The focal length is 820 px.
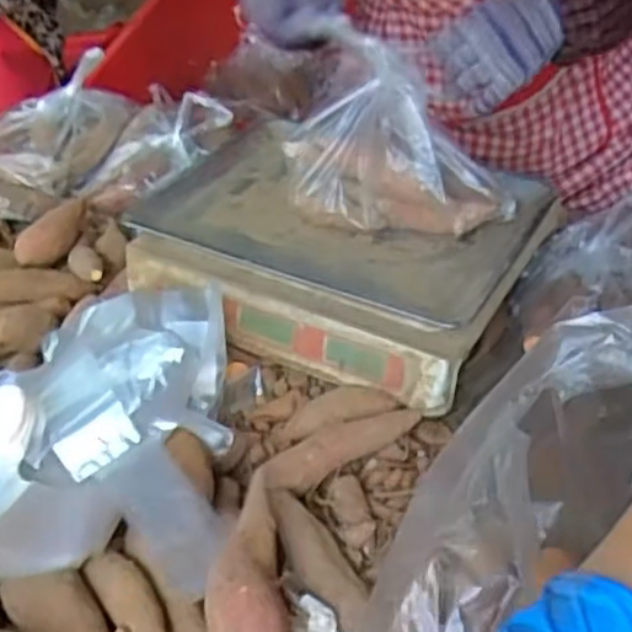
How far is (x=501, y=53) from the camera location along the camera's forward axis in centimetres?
68.0

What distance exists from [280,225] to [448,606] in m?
0.448

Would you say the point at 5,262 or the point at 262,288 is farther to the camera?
the point at 5,262

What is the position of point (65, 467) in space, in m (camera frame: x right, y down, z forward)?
(-0.157, 0.094, 0.547)

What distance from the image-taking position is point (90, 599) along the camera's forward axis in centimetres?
48.5

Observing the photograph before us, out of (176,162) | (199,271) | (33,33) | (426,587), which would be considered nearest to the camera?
(426,587)

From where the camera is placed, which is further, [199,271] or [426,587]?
[199,271]

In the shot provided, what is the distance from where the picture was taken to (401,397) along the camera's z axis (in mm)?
661

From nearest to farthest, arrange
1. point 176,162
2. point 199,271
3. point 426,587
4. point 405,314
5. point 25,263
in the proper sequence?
point 426,587 < point 405,314 < point 199,271 < point 25,263 < point 176,162

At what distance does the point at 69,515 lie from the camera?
1.669ft

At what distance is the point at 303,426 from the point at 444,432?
0.115 meters

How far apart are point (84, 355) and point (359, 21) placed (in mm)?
584

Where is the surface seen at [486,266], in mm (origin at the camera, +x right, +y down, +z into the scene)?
(147, -43, 701)

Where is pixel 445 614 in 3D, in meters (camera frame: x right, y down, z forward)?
(0.061, 0.139, 0.397)

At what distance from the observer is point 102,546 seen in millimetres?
509

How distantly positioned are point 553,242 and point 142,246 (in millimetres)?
384

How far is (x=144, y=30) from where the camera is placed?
4.359 ft

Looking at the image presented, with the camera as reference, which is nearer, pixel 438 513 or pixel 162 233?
pixel 438 513

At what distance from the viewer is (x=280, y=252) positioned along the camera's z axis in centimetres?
72.9

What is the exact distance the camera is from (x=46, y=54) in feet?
4.060

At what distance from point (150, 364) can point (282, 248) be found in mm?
205

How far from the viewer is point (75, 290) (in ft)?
2.642

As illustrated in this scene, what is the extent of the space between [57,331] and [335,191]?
267mm
